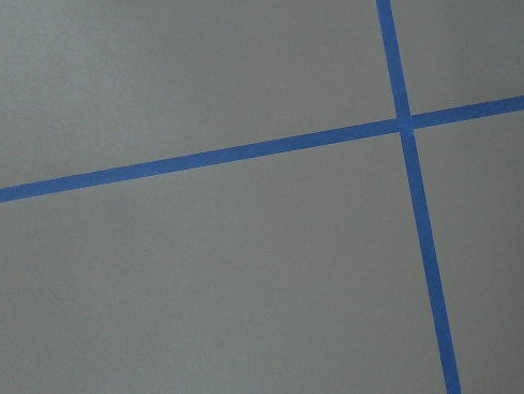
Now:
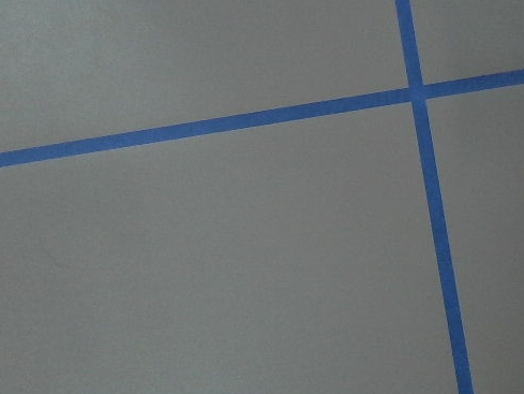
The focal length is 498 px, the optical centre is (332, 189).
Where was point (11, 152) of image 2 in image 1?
[11, 188]
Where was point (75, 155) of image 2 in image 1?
[73, 189]
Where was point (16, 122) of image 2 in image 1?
[16, 158]
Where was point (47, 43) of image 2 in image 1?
[45, 80]
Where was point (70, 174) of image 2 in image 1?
[68, 208]
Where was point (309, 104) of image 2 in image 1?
[299, 136]
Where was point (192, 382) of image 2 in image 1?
out of view
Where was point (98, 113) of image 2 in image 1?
[94, 148]
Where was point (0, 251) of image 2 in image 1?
[1, 284]
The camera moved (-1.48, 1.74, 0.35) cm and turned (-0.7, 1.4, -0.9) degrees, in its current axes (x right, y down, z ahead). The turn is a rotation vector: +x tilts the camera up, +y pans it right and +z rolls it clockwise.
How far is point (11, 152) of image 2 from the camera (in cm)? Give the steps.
Match in image 1: (11, 188)
Lens distortion: small
Corrected for the turn = (11, 188) rotated by (0.7, -1.4, 0.9) degrees = (-6, 177)
Shift in y = 177 - 152 = 25 px
Pixels from centre = 177 - 189 = -12 px
Depth = (focal length * move down - pixels from centre * move ahead) / shift = (498 * 1.74 - (-12) * 0.35) / 25 = (866.52 - (-4.2)) / 25 = 870.72 / 25 = 34.8 cm
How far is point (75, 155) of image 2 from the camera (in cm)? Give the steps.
Match in image 1: (73, 189)
Lens distortion: small
Corrected for the turn = (73, 189) rotated by (0.7, -1.4, 0.9) degrees = (57, 179)
Shift in y = 179 - 155 = 24 px
Pixels from centre = 179 - 189 = -10 px
Depth = (focal length * move down - pixels from centre * move ahead) / shift = (498 * 1.74 - (-10) * 0.35) / 24 = (866.52 - (-3.5)) / 24 = 870.02 / 24 = 36.3 cm
